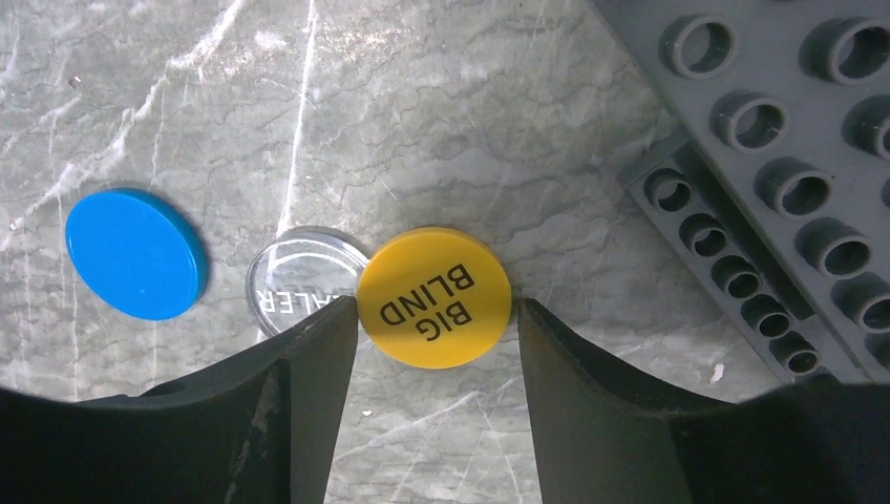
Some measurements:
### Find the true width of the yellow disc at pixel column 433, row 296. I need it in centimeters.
4.9 centimeters

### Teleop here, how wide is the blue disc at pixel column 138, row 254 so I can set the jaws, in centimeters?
5.0 centimeters

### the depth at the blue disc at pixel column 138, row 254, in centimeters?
15.9 centimeters

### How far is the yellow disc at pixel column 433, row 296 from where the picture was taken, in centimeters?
14.5 centimeters

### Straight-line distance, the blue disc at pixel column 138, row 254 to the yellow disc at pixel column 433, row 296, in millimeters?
107 millimeters

